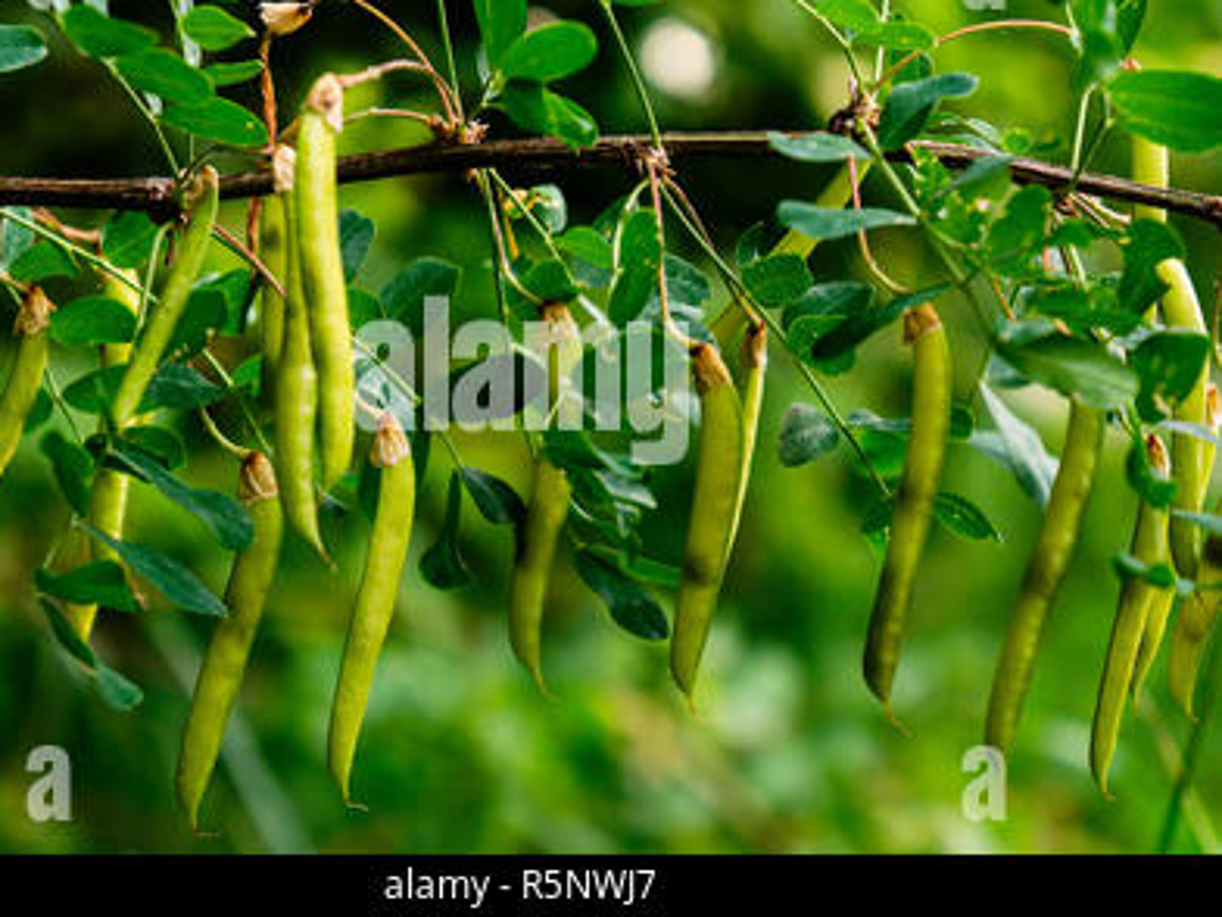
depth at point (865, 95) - 28.5 centimetres.
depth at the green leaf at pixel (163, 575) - 27.9 centimetres.
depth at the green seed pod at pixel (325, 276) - 25.4 centimetres.
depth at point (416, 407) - 29.8 centimetres.
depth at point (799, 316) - 29.5 centimetres.
